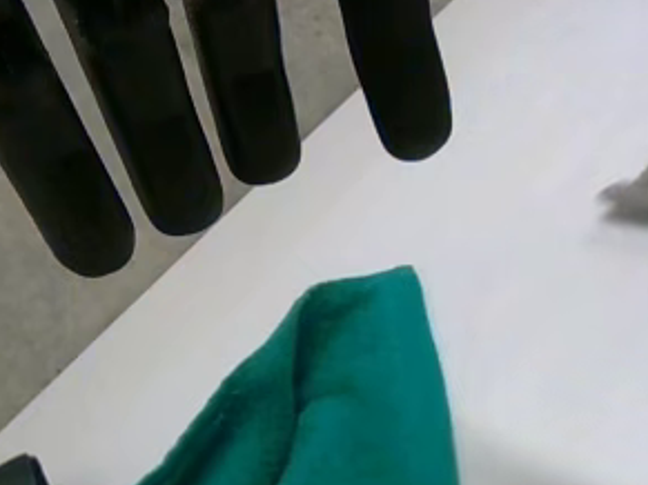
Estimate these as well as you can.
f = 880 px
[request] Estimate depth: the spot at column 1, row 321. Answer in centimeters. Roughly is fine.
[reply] I'd estimate 66 centimeters.
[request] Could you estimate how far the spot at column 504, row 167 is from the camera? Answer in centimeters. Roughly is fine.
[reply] About 44 centimeters from the camera.
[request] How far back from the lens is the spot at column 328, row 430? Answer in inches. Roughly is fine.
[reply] Close to 13 inches.
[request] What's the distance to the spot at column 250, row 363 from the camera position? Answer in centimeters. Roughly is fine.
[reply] I'd say 34 centimeters.
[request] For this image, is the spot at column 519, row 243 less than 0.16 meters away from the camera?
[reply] Nope
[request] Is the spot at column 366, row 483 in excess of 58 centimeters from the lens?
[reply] Nope
